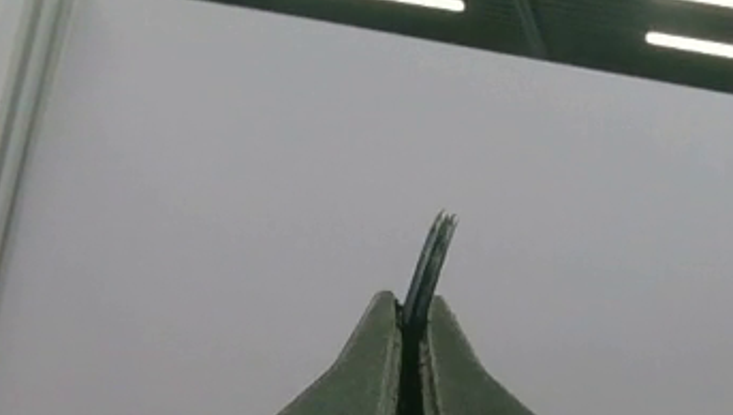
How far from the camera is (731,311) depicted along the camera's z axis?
0.792 meters

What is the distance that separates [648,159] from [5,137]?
0.623 metres

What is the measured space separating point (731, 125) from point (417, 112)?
28.3 cm

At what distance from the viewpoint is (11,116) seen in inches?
36.80

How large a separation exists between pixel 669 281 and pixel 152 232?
48.8 centimetres

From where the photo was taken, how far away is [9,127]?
36.76 inches

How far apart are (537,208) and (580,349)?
0.131 metres

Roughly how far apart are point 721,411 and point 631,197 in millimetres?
201

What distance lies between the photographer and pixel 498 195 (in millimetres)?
841

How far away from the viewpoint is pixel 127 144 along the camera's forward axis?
0.924 metres

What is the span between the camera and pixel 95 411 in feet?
2.952

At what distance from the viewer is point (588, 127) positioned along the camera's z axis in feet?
2.718

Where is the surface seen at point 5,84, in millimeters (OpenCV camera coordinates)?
(-358, -123, 935)

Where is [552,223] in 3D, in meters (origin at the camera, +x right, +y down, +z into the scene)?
(0.169, 0.014, 0.829)

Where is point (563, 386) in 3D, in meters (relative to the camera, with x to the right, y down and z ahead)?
(0.176, 0.158, 0.815)

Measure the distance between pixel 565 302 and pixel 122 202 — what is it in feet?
1.433

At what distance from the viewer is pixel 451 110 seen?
2.808 ft

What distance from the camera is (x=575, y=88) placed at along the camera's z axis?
0.833 m
